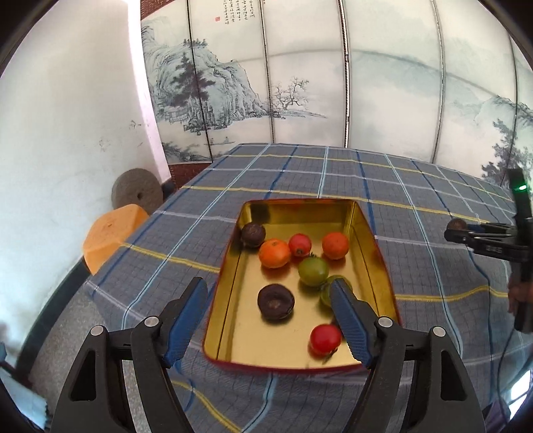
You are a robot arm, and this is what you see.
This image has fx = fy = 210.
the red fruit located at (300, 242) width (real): 1.2 inches
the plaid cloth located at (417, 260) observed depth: 9.7 inches
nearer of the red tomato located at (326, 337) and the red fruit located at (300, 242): the red tomato
